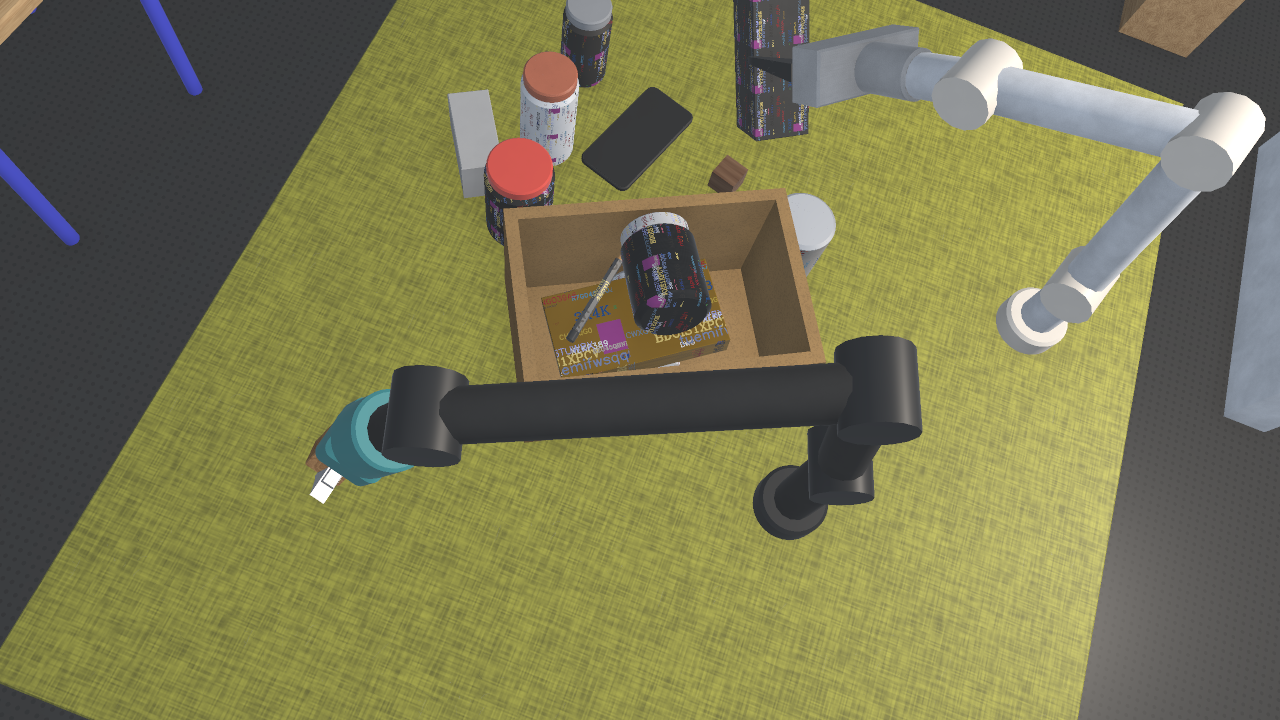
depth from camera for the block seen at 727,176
1162 mm
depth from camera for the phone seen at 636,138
1193 mm
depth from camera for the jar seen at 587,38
1125 mm
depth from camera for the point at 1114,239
955 mm
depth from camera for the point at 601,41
1138 mm
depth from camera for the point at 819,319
1145 mm
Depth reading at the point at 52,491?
1570 mm
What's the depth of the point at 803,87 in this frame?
1003 mm
